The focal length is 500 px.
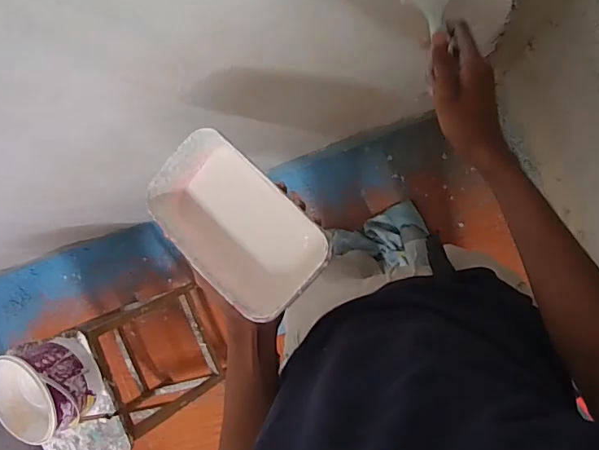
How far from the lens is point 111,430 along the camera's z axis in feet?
3.34

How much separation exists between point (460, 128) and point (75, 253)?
173.5 cm

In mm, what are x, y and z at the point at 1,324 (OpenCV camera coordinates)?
(-1313, 475, 1900)

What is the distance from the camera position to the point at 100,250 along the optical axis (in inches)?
70.93

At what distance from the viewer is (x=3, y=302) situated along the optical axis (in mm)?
1903

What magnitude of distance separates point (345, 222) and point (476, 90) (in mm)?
1092

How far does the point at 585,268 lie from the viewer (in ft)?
1.35

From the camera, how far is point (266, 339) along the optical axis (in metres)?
0.53

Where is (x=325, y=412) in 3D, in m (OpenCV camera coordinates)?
(0.018, 0.147, 0.373)

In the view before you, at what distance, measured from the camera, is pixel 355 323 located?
19.85 inches

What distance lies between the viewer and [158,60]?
0.51 meters

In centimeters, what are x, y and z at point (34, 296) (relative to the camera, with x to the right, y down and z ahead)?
(-110.3, 32.3, 187.2)

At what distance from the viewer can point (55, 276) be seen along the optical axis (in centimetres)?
188.0

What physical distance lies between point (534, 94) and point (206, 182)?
2.915ft

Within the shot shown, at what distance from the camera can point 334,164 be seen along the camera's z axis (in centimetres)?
153.8
